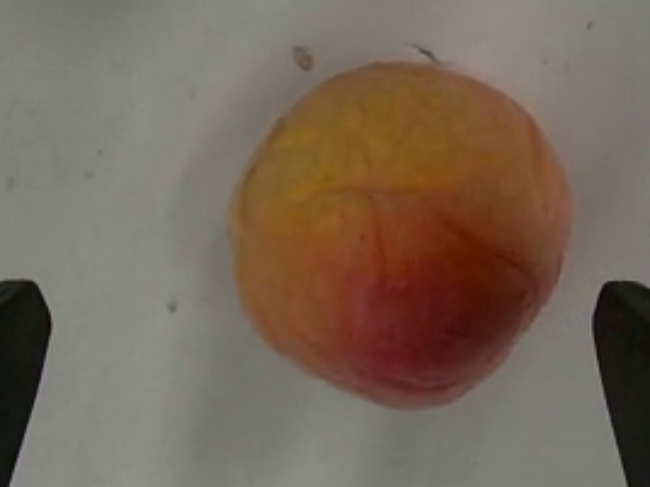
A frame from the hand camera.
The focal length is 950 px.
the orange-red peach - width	0.06 m
